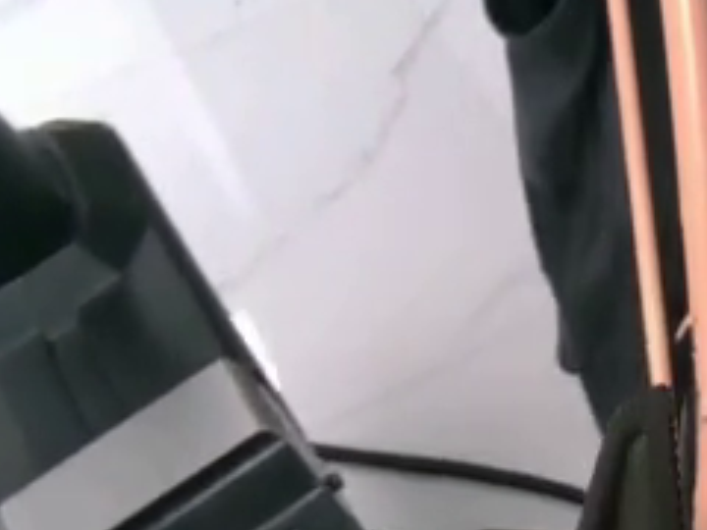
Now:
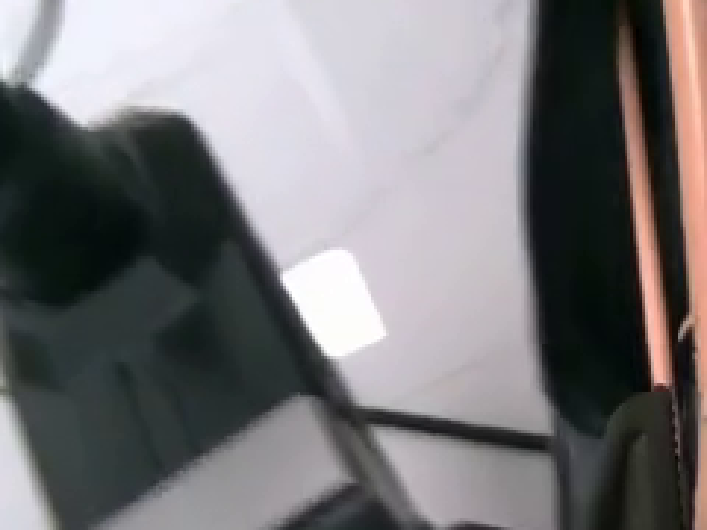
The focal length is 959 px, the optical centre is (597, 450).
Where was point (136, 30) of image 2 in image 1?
[36, 83]
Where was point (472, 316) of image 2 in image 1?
[374, 351]
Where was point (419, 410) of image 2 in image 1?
[327, 441]
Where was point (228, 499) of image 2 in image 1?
[150, 450]
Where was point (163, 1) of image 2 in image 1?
[63, 56]
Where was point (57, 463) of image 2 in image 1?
out of view
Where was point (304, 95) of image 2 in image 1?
[206, 145]
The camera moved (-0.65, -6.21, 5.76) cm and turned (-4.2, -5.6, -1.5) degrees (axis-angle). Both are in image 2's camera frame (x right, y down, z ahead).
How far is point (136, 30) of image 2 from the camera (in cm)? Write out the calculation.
Same point in image 1: (36, 83)
Lens distortion: too large to triangulate
Estimated depth ≈ 155.8 cm
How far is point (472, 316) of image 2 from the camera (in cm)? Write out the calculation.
Same point in image 1: (374, 351)
Lens distortion: small
With the camera's turn undone = (374, 351) rotated by (4.2, 5.6, 1.5) degrees = (473, 277)
Disparity in y = 277 − 316 = -39 px
Pixels from centre = 277 − 450 = -173 px
Depth = (focal length × move down − pixels from centre × move ahead) / disparity = (959 × (-6.21) − (-173) × 5.76) / (-39) = (-5955.39 − (-996.48)) / (-39) = -4958.91 / (-39) = 127.2 cm
